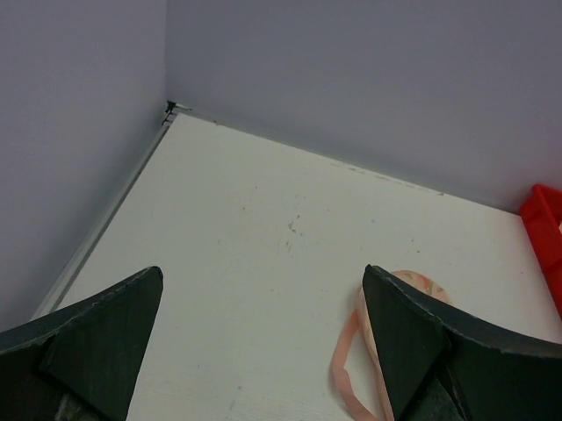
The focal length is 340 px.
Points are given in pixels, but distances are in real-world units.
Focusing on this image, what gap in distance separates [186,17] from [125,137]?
267 millimetres

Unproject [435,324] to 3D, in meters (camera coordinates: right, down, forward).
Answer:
(0.037, 0.028, 0.084)

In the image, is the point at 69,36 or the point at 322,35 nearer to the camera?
the point at 69,36

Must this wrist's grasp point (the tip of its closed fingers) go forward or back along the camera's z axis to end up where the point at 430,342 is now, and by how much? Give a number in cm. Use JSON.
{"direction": "back", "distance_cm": 6.3}

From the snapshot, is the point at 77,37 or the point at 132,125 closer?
the point at 77,37

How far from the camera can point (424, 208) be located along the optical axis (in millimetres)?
783

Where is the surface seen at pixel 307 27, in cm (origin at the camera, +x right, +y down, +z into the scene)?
(4.0, -35.5, 64.9)

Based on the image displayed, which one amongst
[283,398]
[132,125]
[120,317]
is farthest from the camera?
[132,125]

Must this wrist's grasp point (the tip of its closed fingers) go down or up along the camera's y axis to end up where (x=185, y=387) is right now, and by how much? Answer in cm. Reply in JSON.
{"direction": "down", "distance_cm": 20.0}

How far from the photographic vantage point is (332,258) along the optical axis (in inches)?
24.59

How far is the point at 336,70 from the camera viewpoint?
70.0 cm

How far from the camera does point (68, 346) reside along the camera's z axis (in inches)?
3.12

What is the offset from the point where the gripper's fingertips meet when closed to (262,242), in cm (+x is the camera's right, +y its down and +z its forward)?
(-3.4, 2.7, 45.9)

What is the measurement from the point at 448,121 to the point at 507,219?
0.993ft

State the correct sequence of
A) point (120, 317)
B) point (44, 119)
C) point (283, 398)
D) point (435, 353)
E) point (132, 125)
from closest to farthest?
1. point (435, 353)
2. point (120, 317)
3. point (44, 119)
4. point (283, 398)
5. point (132, 125)

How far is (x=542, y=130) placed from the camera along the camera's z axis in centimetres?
73.2

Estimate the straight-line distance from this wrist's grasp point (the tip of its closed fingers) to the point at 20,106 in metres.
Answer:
0.374

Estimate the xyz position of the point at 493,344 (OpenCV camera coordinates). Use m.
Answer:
(0.040, 0.025, 0.066)

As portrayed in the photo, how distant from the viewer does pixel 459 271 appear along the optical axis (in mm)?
687

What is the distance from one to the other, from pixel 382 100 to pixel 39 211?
649mm

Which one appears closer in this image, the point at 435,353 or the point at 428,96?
the point at 435,353

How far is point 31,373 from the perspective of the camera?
68 millimetres

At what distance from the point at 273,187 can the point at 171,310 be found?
31.8 cm

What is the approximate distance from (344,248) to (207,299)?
0.270 metres

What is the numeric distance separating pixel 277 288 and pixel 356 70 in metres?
0.463

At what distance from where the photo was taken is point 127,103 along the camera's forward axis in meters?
0.611

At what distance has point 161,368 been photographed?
0.443m
